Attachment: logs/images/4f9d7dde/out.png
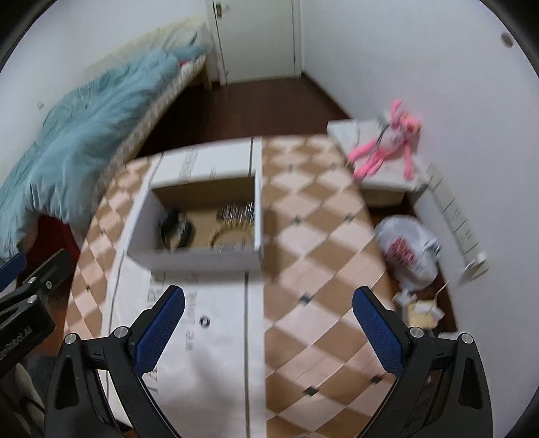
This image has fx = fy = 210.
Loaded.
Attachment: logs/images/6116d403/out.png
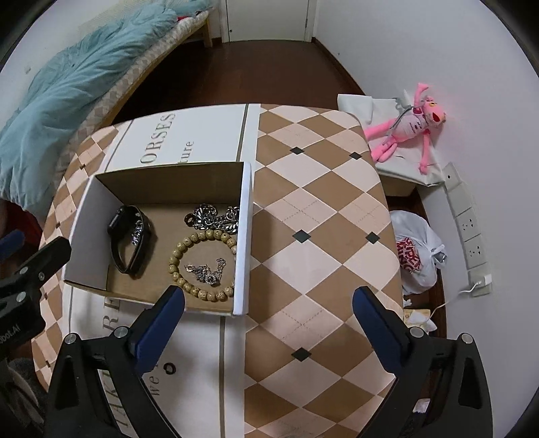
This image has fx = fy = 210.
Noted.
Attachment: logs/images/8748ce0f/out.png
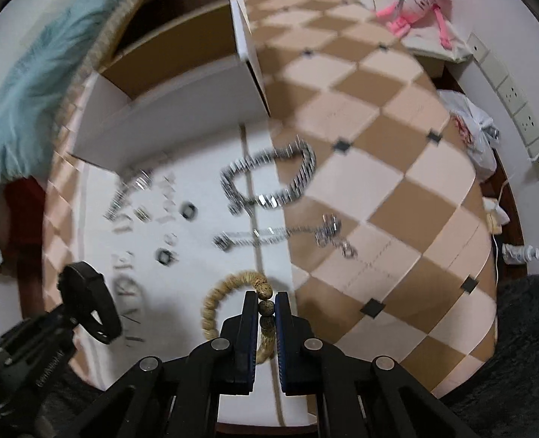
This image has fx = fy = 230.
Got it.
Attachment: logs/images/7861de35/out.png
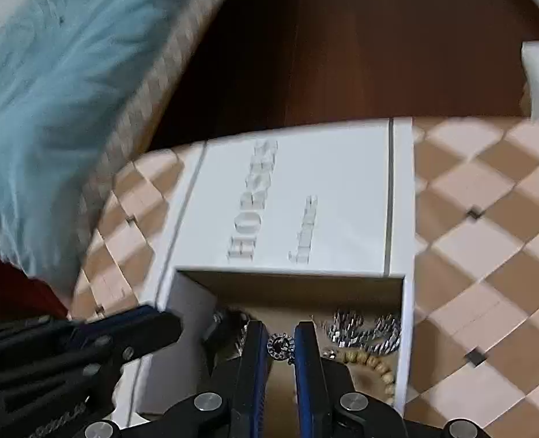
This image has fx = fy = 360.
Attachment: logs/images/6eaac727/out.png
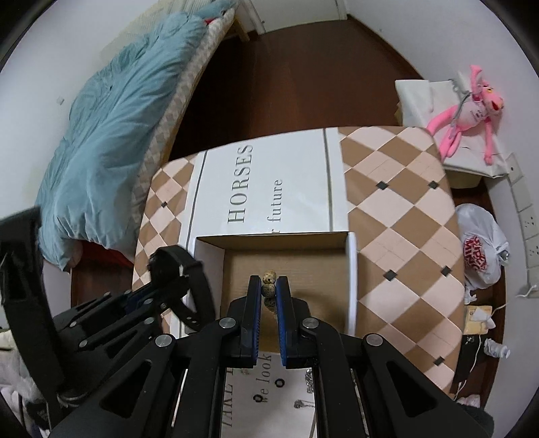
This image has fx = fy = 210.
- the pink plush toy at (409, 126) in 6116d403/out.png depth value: 0.526 meters
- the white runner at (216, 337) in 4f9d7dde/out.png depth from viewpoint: 0.229 meters
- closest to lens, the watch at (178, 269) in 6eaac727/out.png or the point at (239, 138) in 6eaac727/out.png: The watch at (178, 269) in 6eaac727/out.png
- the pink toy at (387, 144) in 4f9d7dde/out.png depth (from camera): 0.680 meters
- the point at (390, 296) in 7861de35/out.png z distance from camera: 0.230 meters
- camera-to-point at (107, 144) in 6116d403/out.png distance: 0.274 meters
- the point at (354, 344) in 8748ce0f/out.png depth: 0.137 meters
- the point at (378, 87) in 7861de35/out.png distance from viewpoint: 1.006 meters
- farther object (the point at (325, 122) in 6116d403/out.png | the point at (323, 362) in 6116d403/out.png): The point at (325, 122) in 6116d403/out.png
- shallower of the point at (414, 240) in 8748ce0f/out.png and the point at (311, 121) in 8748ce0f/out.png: The point at (414, 240) in 8748ce0f/out.png
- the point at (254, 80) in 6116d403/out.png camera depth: 1.087 meters
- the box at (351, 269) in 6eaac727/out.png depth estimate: 0.171 meters
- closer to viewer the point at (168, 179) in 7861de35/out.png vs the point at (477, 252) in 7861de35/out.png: The point at (477, 252) in 7861de35/out.png
